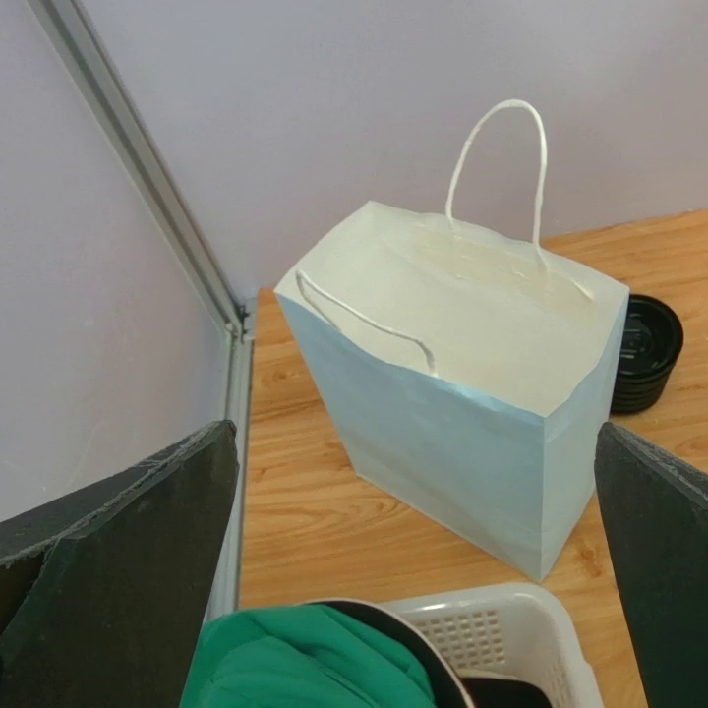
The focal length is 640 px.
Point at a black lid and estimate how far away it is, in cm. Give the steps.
Position in the image: (651, 347)
Opposite edges: (640, 411), (659, 300)
Apparent span = sqrt((659 - 640)**2 + (411 - 300)**2) = 113 px
True span ~ 10.8 cm
Distance from the camera = focal length * true span / apparent span = 640 * 10.8 / 113 = 61.2 cm
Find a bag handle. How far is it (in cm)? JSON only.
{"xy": [302, 278], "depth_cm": 44.6}
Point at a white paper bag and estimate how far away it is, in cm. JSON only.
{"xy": [459, 327], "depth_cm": 41.9}
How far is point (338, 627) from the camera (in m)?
0.39
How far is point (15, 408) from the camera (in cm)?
43.4
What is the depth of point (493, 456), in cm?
42.3
